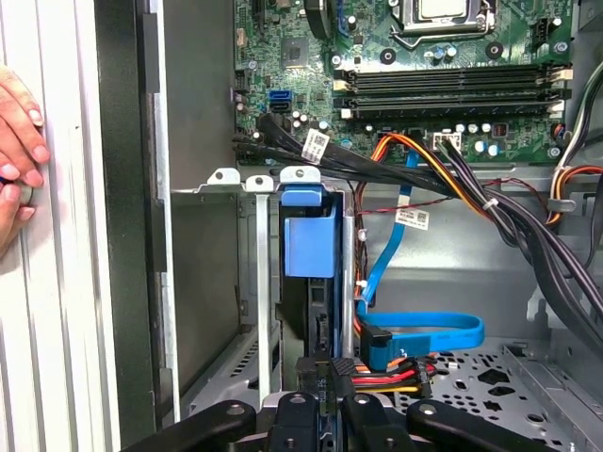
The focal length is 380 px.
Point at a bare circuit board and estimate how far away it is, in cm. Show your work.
Location: (337, 84)
Edges: (236, 81), (565, 81)
Span in pixels = 565 - 236 = 329 px
True span ≈ 23.6 cm
Depth = focal length · true span / span in pixels = 380 · 23.6 / 329 = 27.3 cm
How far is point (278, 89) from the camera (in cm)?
29.4
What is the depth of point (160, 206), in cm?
16.1
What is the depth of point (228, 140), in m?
0.289
